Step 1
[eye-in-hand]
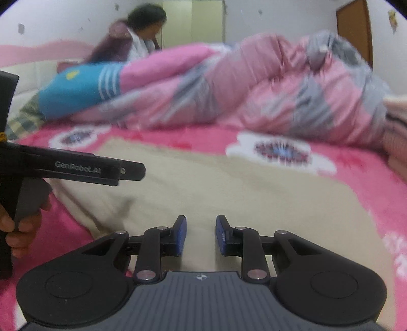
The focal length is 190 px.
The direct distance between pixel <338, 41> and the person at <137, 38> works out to 0.949 m.
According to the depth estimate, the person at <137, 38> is 0.784 m from the camera.
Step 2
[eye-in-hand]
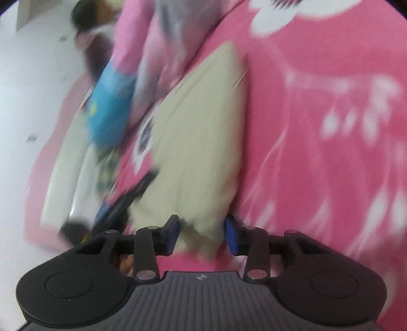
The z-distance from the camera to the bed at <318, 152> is 0.109 m.
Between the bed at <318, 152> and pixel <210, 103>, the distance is 0.108 m.
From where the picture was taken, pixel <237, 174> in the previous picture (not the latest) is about 0.247 m away.
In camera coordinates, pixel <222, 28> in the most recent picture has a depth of 0.312 m.
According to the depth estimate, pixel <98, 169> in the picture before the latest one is 0.140 m from the camera.
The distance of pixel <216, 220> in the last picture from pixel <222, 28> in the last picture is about 0.386 m.
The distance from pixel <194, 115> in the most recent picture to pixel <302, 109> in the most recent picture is 0.106 m.
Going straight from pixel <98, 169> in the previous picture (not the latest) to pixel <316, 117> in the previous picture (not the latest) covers 0.487 m.
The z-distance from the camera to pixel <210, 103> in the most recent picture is 0.174 m.
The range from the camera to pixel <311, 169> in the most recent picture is 0.112 m.
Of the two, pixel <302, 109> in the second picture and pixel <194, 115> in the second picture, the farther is pixel <194, 115> in the second picture.
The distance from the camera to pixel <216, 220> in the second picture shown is 0.128 m.
